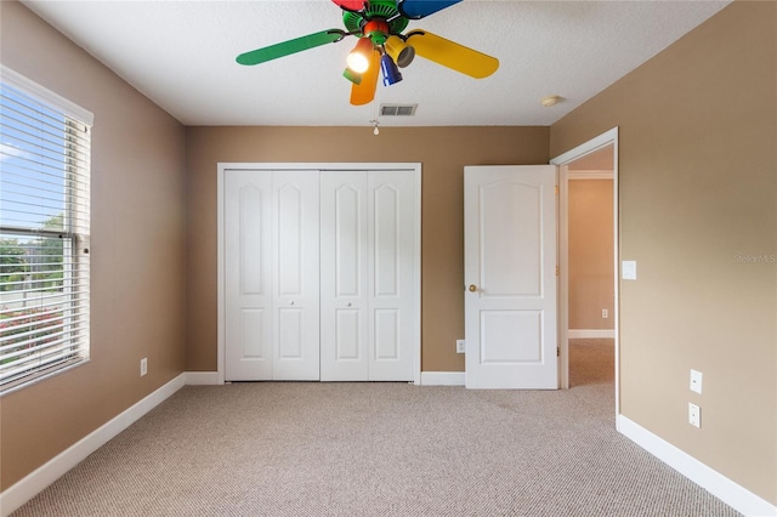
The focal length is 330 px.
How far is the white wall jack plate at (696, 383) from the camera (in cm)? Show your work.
Edge pixels: (696, 370), (695, 392)
True size: about 12.2 cm
Size in the image = sqrt((696 - 695)^2 + (392 - 370)^2) = 22 px
Depth = focal length * true size / size in the image = 330 * 12.2 / 22 = 183.0 cm
